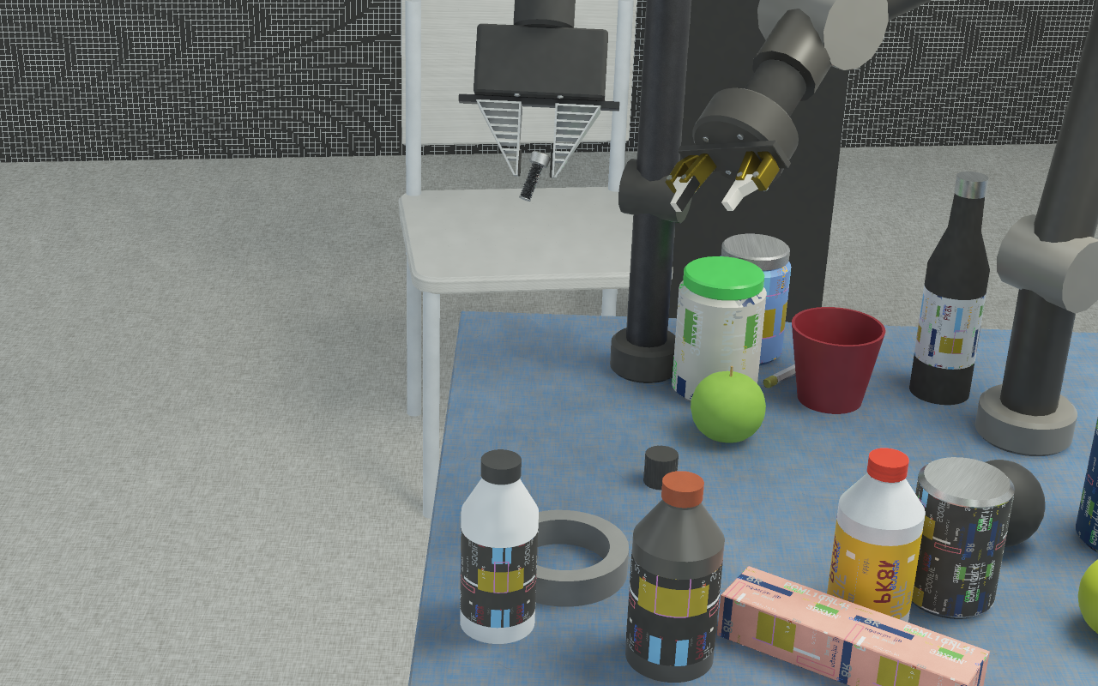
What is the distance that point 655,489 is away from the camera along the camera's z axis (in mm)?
1446

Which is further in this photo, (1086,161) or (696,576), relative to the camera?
(1086,161)

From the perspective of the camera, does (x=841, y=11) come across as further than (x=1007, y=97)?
No

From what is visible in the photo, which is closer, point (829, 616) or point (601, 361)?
point (829, 616)

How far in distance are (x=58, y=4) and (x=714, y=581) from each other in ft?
11.625

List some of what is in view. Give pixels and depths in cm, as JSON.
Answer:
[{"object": "cap", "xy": [659, 465], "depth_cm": 143.5}]

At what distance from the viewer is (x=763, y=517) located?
140.9 cm

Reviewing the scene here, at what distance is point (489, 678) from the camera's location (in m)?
1.192

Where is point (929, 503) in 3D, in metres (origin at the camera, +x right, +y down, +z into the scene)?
(0.295, 0.125, 1.251)

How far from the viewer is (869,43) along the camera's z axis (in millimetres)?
1267

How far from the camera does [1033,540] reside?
139.0 cm

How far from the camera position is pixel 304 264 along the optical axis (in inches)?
150.94

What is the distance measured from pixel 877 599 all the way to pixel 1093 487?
0.252 meters

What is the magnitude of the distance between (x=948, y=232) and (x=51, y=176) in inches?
128.60

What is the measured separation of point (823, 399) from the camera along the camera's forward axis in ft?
5.188

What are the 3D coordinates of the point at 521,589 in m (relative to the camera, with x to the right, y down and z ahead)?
(-0.021, 0.186, 1.216)

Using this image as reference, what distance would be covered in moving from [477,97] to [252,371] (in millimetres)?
2138

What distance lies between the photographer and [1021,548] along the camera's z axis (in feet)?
4.521
